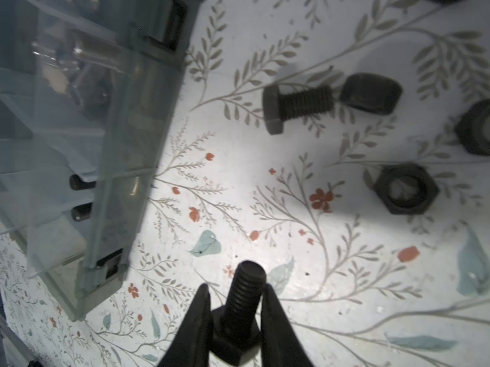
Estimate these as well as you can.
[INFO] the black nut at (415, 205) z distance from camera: 9.3 cm.
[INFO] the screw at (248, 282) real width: 1.2 cm.
